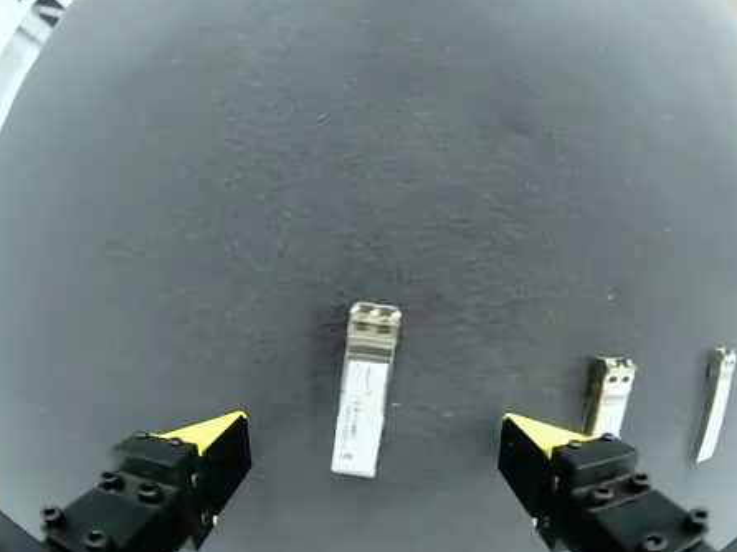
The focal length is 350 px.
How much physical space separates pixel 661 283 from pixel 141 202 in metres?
0.213

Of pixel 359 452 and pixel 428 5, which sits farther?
pixel 428 5

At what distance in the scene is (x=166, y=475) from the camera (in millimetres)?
58

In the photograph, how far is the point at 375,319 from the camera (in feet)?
0.338

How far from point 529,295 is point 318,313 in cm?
6.9

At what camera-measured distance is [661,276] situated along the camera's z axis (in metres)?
0.104

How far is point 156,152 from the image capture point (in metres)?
0.118

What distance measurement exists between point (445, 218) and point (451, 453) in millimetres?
77

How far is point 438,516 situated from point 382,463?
0.030 metres

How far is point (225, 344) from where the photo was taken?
108 mm

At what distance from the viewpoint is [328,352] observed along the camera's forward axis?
0.351 ft

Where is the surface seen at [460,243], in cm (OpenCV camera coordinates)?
(2.9, -1.1, 10.9)

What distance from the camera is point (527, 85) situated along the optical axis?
11.5cm

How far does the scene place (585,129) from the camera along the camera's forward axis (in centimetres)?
11.2

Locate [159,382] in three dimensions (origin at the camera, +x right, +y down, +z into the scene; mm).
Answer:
(-78, 38, 108)

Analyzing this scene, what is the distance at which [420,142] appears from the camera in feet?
0.371

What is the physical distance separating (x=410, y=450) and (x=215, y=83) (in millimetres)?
160

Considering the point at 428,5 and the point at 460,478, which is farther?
the point at 428,5

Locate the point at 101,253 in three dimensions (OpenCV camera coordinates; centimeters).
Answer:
(-11.2, -1.1, 11.4)

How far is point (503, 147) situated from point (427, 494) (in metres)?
0.124
